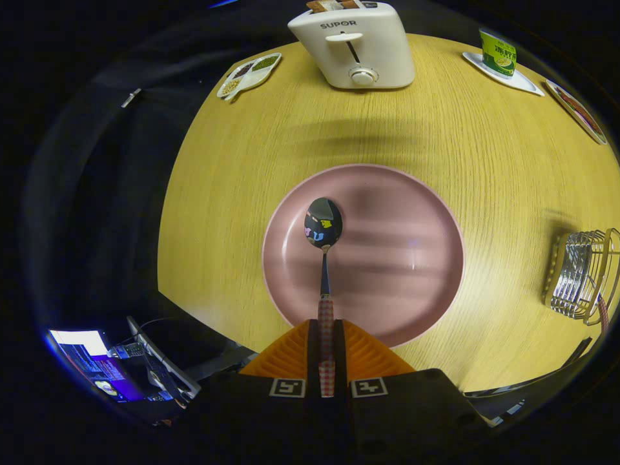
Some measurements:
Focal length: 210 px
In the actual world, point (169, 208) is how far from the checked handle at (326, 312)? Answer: Straight line: 18 inches.
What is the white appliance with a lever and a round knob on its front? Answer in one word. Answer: Toaster
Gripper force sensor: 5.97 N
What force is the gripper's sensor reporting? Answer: The gripper's force sensor is reporting 5.97 N.
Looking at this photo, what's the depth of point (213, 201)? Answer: The camera is 13 inches from point (213, 201).
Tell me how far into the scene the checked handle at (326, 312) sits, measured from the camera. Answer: It's about 5 inches away.
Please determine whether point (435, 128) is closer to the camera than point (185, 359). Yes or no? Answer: Yes
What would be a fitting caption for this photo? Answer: A robot gripper holds a utensil above a pink plate on a wooden table.
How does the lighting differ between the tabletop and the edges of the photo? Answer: Bright tabletop, very dark edges
